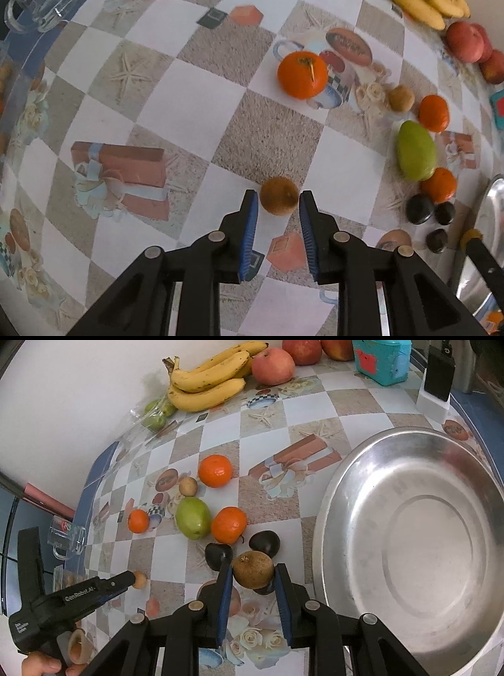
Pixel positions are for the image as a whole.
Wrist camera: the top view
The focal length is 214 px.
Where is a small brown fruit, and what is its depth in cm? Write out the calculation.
Location: (280, 196)
Endpoints: (279, 175), (279, 215)
Apparent size = 215 - 175 = 40 px
Real size: about 2.7 cm
Depth = focal length * real size / apparent size = 214 * 2.7 / 40 = 14.4 cm
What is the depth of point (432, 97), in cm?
16.9
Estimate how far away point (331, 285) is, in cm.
13.7
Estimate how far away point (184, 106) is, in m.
0.145
